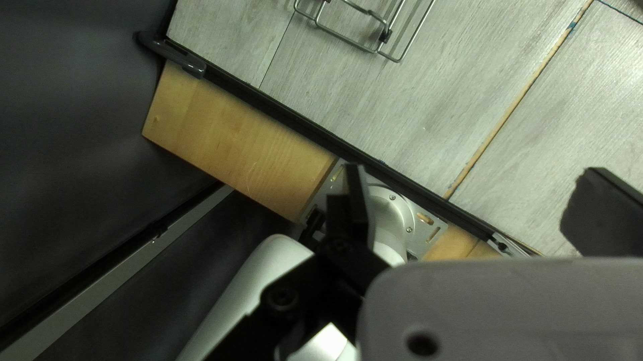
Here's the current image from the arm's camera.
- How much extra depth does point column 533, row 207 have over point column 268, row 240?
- 21.2 centimeters
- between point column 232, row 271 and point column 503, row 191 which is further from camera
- point column 232, row 271
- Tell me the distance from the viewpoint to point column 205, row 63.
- 50.9 centimeters
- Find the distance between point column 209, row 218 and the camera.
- 80.9 centimeters
